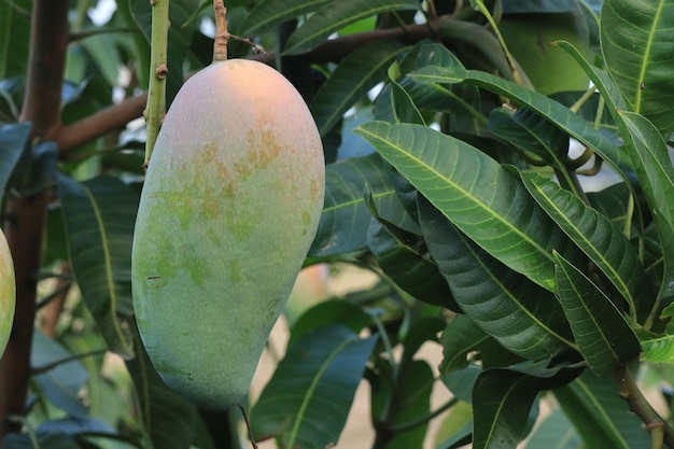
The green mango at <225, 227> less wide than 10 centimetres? yes
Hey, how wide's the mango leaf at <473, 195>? around 3 centimetres
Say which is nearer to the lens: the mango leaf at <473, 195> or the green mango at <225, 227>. the green mango
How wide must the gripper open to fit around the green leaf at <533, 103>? around 3 centimetres
